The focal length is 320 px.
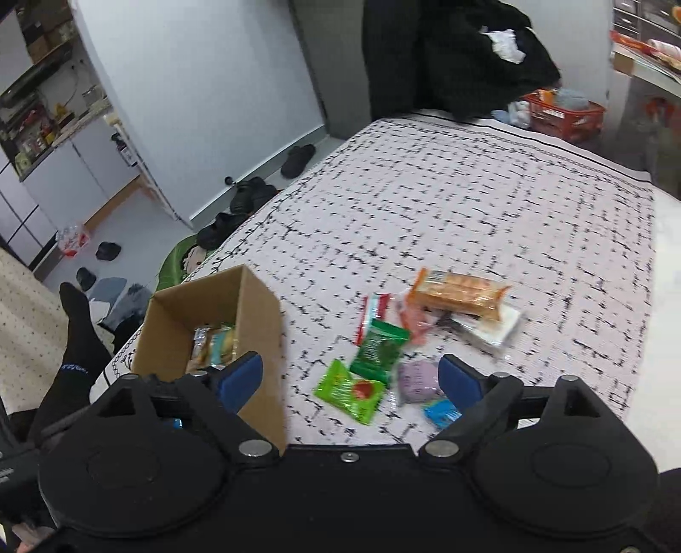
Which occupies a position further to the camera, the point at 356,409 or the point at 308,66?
the point at 308,66

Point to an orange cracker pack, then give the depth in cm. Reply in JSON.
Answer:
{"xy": [458, 293], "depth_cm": 30.4}

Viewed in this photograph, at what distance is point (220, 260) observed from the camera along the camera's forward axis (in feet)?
1.62

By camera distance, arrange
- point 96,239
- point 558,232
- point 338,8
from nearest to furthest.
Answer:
point 558,232 < point 338,8 < point 96,239

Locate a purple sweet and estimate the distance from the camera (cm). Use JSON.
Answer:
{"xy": [419, 378], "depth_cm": 28.0}

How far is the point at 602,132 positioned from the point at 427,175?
1.573 ft

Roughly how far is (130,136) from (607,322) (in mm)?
1639

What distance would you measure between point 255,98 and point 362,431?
4.938ft

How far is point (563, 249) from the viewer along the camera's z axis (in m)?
0.34

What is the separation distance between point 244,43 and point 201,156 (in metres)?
0.58

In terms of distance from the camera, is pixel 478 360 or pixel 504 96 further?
pixel 504 96

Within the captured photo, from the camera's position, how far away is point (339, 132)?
1.64m

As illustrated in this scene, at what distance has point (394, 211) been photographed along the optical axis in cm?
46.7

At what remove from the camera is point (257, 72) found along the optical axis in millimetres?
1219

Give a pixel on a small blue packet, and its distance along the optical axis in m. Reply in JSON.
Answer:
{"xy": [442, 412], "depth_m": 0.261}

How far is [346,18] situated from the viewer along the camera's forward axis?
101.5cm

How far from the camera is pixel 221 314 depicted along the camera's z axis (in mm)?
384

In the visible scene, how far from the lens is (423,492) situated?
4.5 centimetres

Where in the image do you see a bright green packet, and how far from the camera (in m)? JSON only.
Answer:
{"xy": [350, 391], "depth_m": 0.292}

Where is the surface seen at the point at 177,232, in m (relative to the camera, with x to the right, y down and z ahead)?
(-0.873, -0.251, 1.436)

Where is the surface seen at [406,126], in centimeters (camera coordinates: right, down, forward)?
(12.1, -32.9, 61.2)

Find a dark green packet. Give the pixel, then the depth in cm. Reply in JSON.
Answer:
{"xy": [378, 350], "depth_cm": 30.4}

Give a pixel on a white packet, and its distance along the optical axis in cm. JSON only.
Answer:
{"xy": [493, 332], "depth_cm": 28.9}
